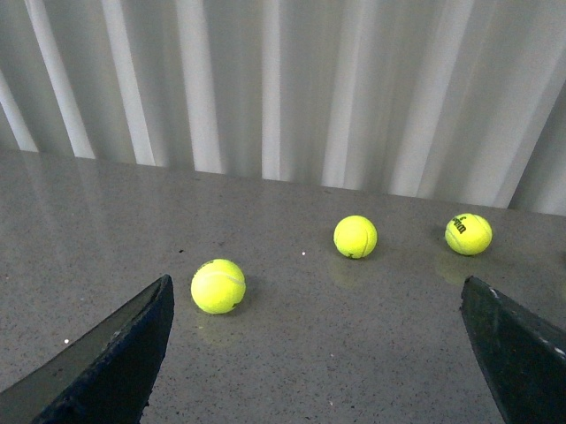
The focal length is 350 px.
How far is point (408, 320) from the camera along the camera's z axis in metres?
0.45

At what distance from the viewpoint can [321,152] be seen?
0.74 metres

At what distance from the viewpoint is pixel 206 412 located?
34.1 centimetres

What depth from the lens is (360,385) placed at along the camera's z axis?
37.2cm

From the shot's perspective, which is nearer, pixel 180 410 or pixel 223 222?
pixel 180 410

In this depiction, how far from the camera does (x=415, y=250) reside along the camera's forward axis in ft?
1.92

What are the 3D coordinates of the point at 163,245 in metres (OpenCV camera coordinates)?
(-0.190, 0.044, 0.562)

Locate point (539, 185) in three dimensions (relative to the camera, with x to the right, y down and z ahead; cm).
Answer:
(52.0, -6.4, 70.9)

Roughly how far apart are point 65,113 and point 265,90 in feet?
1.51

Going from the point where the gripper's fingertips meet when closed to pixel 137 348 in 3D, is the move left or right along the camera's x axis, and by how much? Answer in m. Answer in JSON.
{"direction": "left", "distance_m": 0.042}

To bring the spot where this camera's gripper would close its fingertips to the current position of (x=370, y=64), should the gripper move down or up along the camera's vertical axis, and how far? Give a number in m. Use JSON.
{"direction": "up", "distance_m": 0.292}

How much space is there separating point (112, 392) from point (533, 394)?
8.8cm

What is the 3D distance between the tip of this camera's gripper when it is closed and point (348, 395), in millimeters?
313

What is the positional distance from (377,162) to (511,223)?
28.4cm

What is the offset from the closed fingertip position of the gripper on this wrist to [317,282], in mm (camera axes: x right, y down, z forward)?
(42, 72, 404)

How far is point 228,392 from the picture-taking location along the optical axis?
359 millimetres

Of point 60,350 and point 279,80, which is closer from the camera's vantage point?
point 60,350

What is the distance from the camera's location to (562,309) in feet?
1.61

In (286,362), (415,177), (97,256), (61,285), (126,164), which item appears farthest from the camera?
(126,164)

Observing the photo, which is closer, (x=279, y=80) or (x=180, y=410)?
(x=180, y=410)

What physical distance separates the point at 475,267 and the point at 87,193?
71.8 centimetres

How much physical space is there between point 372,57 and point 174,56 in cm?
37.5

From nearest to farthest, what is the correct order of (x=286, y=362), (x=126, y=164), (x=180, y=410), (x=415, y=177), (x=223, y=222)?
(x=180, y=410) < (x=286, y=362) < (x=223, y=222) < (x=415, y=177) < (x=126, y=164)

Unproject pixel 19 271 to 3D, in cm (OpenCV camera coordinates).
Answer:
(-37.6, 7.8, 49.9)

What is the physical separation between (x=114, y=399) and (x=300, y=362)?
349 millimetres

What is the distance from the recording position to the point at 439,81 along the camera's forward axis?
0.61 m

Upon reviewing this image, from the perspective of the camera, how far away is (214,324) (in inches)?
16.98
